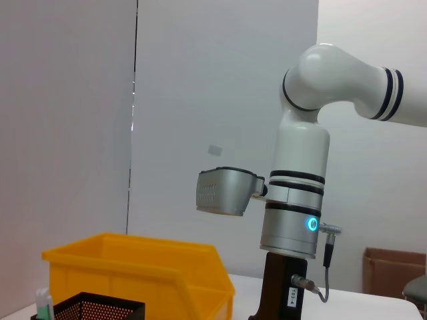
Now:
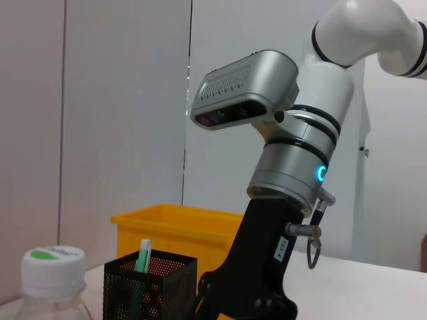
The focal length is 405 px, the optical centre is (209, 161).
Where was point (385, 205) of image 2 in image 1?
[328, 220]
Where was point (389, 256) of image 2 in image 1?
[333, 270]
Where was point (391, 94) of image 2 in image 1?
[332, 113]
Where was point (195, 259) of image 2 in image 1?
[143, 304]
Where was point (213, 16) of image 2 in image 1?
[160, 30]
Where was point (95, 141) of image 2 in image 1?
[26, 163]
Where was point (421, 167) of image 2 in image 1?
[361, 183]
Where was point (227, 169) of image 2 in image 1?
[175, 191]
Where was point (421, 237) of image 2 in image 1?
[363, 251]
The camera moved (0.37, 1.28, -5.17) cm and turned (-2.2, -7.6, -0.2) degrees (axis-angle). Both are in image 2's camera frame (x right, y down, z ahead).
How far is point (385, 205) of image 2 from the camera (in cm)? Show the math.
In image 1: (328, 220)
Lens distortion: small
Without the rotation = (328, 220) rotated by (2.2, 7.6, 0.2) degrees = (388, 207)
Parallax in x = 388 - 385 = 3 px, too small to triangulate
Depth by eye ≈ 258.5 cm
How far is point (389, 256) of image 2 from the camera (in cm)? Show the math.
In image 1: (333, 270)
Lens distortion: small
Without the rotation = (333, 270) rotated by (2.2, 7.6, 0.2) degrees = (393, 259)
Parallax in x = 393 - 389 = 4 px, too small to triangulate
Depth by eye ≈ 256.7 cm
